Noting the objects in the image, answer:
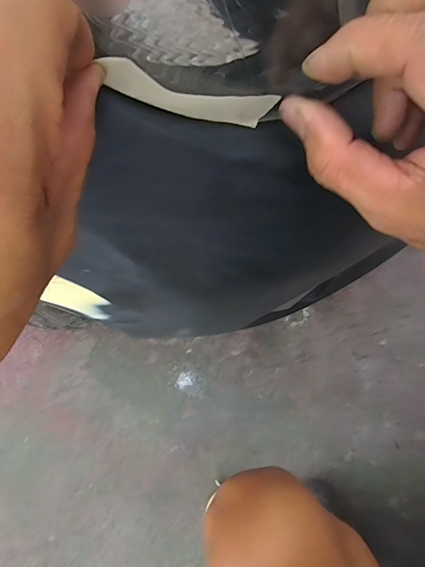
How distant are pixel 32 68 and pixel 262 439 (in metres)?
0.694

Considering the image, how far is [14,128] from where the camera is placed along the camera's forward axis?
0.072m

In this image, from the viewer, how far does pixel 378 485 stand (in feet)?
2.139

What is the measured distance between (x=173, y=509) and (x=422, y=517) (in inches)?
16.98

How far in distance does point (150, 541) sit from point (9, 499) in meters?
0.260

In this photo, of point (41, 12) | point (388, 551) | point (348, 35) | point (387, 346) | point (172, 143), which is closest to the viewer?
point (41, 12)

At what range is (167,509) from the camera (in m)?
0.638

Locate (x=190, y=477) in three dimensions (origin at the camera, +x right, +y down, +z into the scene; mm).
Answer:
(-40, 347, 655)

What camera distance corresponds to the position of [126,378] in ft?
2.318

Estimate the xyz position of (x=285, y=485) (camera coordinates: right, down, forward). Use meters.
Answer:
(0.062, 0.171, 0.311)

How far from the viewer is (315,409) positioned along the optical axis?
68.9 cm

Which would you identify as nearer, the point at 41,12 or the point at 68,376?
the point at 41,12

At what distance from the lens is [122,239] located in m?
0.221

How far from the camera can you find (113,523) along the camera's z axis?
63.7 cm

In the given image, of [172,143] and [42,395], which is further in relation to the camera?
[42,395]

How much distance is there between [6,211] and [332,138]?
0.132 metres

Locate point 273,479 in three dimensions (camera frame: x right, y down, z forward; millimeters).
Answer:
(53, 171, 320)

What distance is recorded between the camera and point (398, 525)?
631 mm

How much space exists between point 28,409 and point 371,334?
68.2 cm

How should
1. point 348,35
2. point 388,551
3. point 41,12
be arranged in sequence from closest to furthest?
point 41,12, point 348,35, point 388,551

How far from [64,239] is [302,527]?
0.283m

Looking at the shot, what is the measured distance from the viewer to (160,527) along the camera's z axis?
63.0 cm
